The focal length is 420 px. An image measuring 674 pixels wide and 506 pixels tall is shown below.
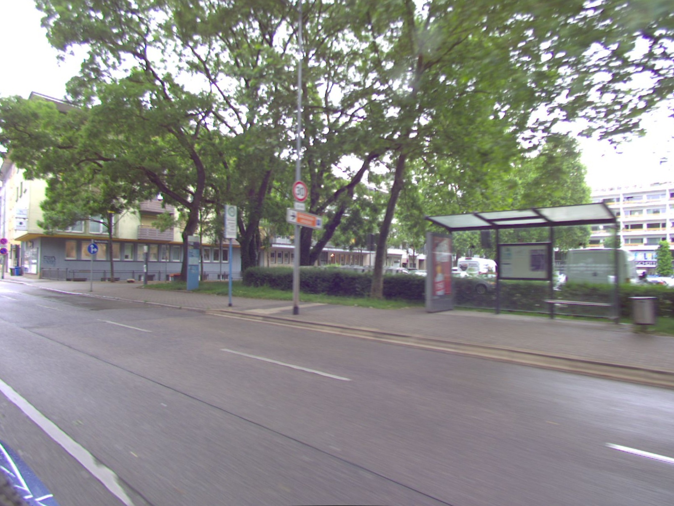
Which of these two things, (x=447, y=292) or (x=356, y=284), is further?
(x=356, y=284)

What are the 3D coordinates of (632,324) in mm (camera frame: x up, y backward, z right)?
(-1681, -10149, 7199)

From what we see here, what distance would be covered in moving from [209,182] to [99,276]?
20.0 m

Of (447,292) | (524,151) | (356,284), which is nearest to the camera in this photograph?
(524,151)

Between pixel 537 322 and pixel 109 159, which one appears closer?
pixel 537 322

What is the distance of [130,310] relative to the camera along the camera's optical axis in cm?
1485

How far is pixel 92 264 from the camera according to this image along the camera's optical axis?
4051 centimetres

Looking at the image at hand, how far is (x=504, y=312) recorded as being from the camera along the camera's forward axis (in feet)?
41.6

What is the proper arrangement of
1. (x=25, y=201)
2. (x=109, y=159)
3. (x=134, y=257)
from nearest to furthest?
1. (x=109, y=159)
2. (x=25, y=201)
3. (x=134, y=257)

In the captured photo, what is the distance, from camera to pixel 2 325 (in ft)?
33.2

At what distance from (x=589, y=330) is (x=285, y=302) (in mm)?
10235

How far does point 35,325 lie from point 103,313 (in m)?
3.32

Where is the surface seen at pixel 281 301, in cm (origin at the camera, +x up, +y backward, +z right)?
(-184, -1648, -217)

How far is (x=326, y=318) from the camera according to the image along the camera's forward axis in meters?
11.3

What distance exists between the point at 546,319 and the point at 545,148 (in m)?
4.29

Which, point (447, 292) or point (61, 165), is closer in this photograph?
point (447, 292)

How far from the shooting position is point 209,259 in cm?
5050

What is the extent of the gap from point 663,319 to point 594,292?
3521 mm

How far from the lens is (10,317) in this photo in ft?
38.1

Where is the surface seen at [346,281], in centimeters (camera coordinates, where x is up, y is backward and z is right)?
(-121, -1831, 42)

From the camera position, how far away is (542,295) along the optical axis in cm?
1341

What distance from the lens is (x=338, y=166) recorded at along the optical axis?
1548 centimetres

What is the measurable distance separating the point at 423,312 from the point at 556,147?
5.91m
